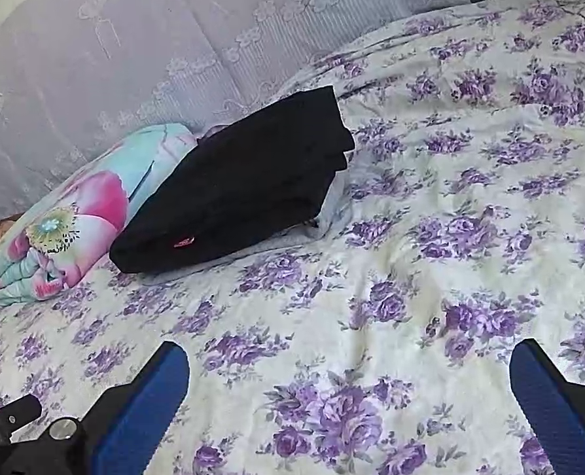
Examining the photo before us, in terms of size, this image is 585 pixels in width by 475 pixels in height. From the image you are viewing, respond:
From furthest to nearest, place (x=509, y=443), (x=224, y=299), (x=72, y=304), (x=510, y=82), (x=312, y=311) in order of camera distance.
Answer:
(x=72, y=304) > (x=510, y=82) > (x=224, y=299) > (x=312, y=311) > (x=509, y=443)

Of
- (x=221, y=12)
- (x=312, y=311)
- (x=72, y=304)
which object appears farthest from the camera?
(x=221, y=12)

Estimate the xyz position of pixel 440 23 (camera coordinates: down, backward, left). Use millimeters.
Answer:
(-329, -522, -216)

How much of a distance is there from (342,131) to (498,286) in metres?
0.232

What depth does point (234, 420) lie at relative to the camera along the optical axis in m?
0.208

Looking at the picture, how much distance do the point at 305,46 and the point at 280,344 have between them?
1.809ft

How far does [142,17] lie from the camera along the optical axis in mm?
703

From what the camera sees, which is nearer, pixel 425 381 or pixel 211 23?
pixel 425 381

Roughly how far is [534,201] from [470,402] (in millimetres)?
187

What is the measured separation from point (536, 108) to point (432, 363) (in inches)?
14.04

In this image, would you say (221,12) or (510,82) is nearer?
(510,82)

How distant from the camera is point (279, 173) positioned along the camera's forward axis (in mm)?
375

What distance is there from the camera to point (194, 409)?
22.9 cm

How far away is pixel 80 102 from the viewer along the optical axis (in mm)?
825

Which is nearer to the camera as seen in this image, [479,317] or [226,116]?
[479,317]

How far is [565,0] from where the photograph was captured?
43.2 cm

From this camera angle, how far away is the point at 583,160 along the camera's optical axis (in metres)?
0.293

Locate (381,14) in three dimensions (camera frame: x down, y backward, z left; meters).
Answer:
(-0.359, -0.564, -0.132)

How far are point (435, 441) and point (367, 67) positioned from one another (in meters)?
0.541

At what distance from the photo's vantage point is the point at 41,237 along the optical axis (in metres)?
0.495

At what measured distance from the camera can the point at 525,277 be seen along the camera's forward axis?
21.1 centimetres

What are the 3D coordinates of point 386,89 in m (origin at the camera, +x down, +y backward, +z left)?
(-0.208, -0.528, -0.128)

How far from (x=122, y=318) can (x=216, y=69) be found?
53.1cm
